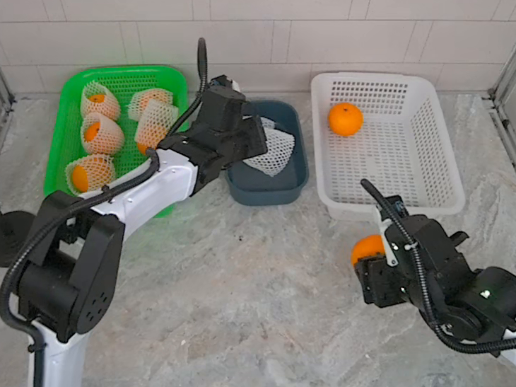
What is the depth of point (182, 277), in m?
0.939
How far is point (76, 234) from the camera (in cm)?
56.7
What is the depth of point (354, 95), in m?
1.148
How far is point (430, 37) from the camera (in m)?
1.157
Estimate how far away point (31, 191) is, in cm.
104.5
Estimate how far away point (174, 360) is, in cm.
84.1
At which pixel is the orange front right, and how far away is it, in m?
(345, 119), 1.122 m
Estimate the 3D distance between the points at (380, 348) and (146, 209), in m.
0.498
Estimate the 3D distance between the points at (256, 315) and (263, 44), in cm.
58.0
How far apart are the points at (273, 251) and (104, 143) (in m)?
0.400
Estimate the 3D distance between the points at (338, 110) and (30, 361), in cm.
77.9
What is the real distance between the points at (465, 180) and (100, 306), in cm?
81.6
